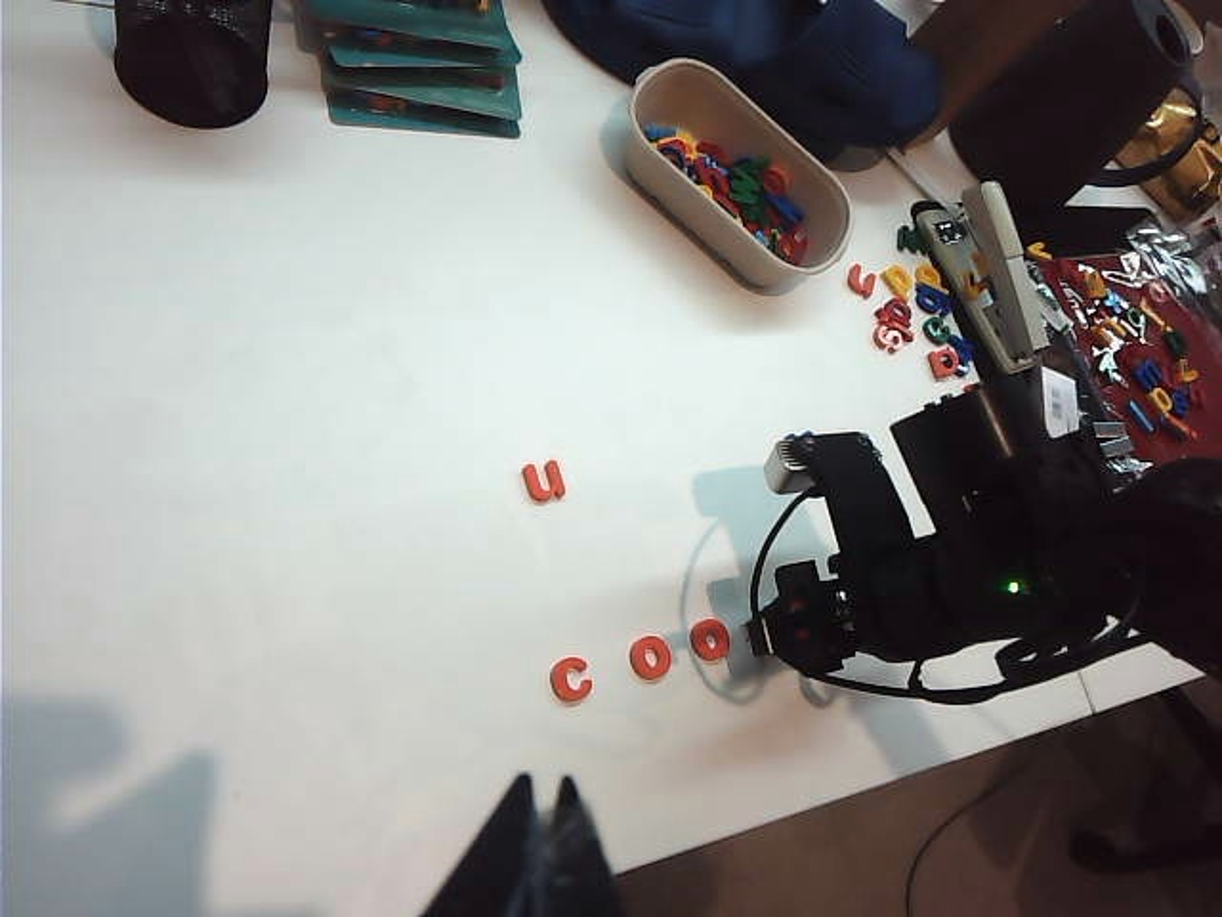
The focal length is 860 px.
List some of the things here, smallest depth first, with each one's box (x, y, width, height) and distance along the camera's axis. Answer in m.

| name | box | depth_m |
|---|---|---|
| red letter | [550, 657, 44, 46] | 0.480 |
| black mesh pen holder | [115, 0, 156, 128] | 0.501 |
| red letter | [630, 634, 42, 48] | 0.509 |
| red letter | [521, 460, 44, 42] | 0.517 |
| red letter | [689, 617, 42, 46] | 0.528 |
| teal plastic packet | [321, 25, 200, 44] | 0.550 |
| teal plastic packet | [327, 88, 192, 51] | 0.566 |
| teal plastic packet | [323, 65, 198, 55] | 0.602 |
| beige plastic container | [626, 59, 226, 233] | 0.662 |
| red letter | [928, 346, 32, 34] | 0.711 |
| grey stapler | [915, 181, 137, 193] | 0.745 |
| black cup | [949, 0, 241, 224] | 0.782 |

